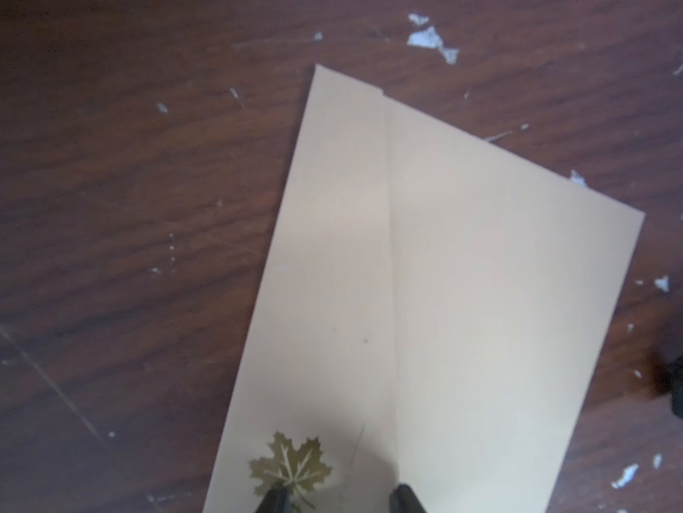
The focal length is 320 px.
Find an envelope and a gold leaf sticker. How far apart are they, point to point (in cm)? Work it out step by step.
Envelope: pixel (447, 296), depth ≈ 9.4 cm
Gold leaf sticker: pixel (292, 468), depth ≈ 9.1 cm
Gap across the image ≈ 6.5 cm
Depth gap = 9.4 - 9.1 = 0.3 cm
Distance = sqrt(gap across the image^2 + depth gap^2) = sqrt(6.5^2 + 0.3^2) = 6.5 cm
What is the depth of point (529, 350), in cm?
10.0
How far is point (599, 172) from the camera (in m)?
0.10
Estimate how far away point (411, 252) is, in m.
0.09
